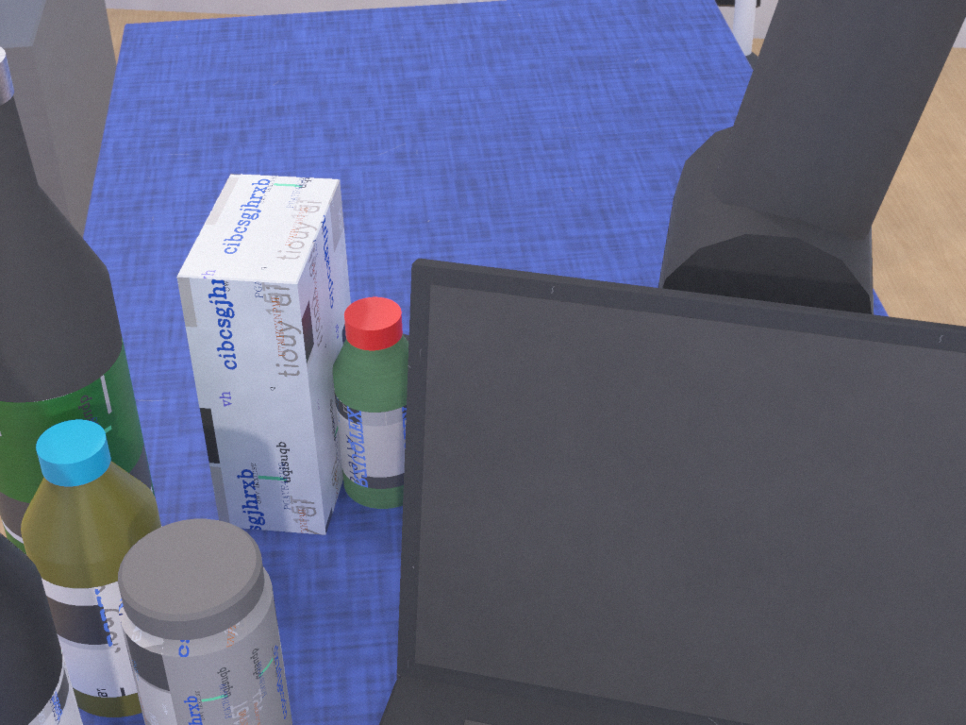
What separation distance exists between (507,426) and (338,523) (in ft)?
0.643

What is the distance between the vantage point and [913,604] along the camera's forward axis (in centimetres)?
64.8

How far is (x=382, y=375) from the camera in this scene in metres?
0.785

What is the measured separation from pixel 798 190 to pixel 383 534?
30.2 cm

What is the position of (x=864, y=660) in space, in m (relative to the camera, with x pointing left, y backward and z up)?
(-0.169, -0.662, -0.132)

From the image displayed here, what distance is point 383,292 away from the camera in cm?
100.5

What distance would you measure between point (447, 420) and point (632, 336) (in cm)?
9.4

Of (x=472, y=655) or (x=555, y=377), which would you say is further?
(x=472, y=655)

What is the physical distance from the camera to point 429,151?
1155 millimetres

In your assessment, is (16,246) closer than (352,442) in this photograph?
Yes

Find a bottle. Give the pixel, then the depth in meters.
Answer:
(373, 402), 0.790 meters

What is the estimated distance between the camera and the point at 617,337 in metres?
0.639

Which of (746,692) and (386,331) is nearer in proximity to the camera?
(746,692)

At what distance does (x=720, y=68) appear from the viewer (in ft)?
4.125

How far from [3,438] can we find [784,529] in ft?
1.173

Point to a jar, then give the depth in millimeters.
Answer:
[202, 628], 598 millimeters

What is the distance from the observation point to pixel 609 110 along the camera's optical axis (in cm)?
120.2

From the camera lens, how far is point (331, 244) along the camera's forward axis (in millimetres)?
786

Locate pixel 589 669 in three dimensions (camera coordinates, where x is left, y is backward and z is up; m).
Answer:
(-0.049, -0.698, -0.143)
